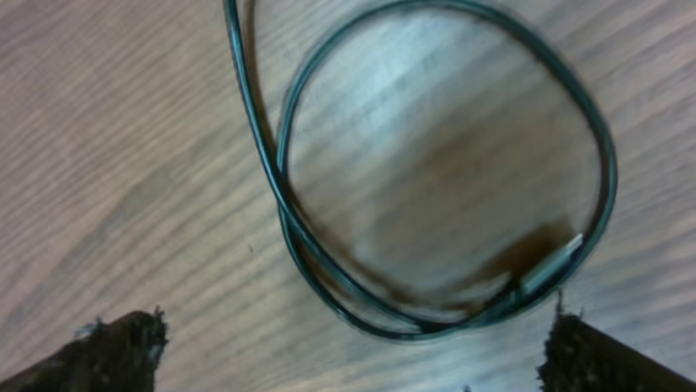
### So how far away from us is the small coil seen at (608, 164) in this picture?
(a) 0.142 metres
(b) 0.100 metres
(a)

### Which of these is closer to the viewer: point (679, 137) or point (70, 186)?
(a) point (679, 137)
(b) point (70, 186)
(a)

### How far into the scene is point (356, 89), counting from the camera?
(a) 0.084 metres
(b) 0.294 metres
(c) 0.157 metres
(c)

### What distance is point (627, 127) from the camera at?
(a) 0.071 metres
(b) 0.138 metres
(b)

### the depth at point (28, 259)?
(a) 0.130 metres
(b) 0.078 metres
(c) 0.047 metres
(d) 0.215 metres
(d)

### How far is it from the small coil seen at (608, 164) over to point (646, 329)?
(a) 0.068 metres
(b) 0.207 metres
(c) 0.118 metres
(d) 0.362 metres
(a)

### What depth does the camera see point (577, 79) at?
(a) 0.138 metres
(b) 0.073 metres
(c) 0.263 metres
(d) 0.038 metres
(a)

